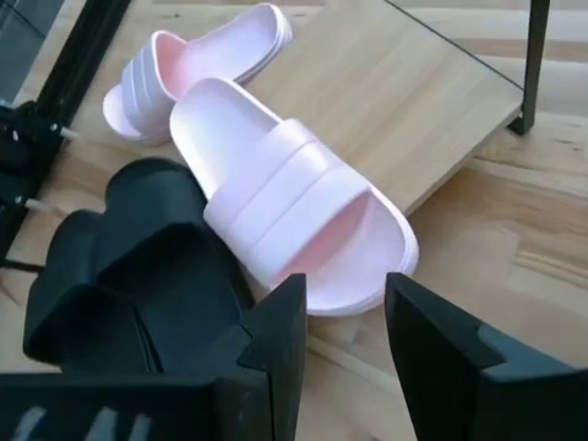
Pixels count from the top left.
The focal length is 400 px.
depth at the black slides at (x=146, y=270)	12.4 inches
the point at (x=577, y=99) range from camera	11.1 inches
